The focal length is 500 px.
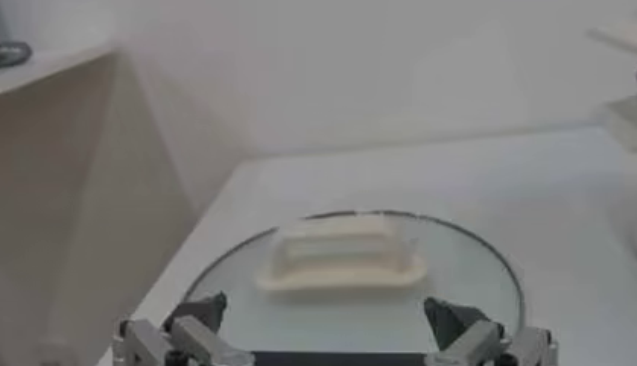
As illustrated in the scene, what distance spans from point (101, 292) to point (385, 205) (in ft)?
1.983

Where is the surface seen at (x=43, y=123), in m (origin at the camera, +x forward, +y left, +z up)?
(0.777, 0.434, 0.093)

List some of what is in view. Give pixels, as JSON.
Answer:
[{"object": "round glass lid", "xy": [344, 258]}]

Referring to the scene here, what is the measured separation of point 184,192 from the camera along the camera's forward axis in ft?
2.596

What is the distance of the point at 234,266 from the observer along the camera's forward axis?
47.6cm

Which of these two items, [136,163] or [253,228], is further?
[136,163]

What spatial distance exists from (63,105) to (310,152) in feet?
1.281

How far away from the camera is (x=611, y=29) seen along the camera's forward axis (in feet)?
1.008

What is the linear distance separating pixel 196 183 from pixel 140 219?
127mm

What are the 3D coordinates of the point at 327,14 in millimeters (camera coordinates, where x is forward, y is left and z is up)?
(663, -12, 222)

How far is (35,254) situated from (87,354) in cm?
22.8

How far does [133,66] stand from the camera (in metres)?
0.722

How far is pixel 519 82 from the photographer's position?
2.182 feet

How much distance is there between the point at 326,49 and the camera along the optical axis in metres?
0.680

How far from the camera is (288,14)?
66.9cm

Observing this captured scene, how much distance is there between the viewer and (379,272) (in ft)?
1.287

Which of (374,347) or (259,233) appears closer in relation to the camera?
(374,347)

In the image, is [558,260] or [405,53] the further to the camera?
[405,53]
